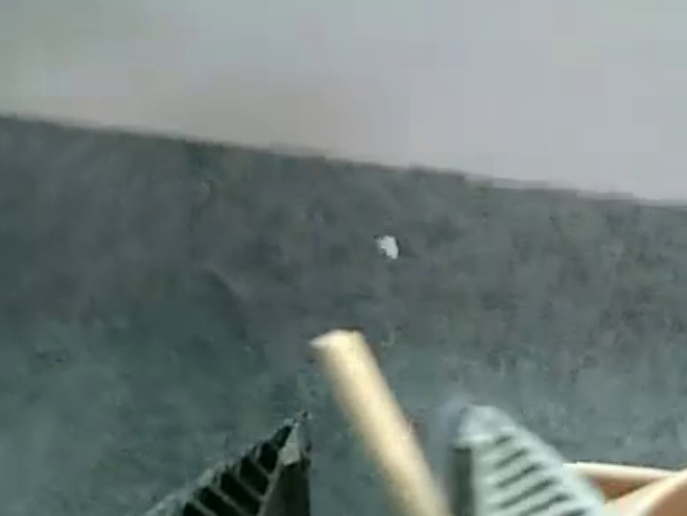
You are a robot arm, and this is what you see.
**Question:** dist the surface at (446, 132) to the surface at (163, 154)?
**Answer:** Around 0.133 metres.

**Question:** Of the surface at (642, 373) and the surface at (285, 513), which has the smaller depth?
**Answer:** The surface at (285, 513).

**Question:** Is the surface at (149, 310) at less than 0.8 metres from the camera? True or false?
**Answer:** True.

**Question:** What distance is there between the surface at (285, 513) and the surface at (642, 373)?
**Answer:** Around 0.274 metres.

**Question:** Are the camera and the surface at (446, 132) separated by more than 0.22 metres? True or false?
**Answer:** True.

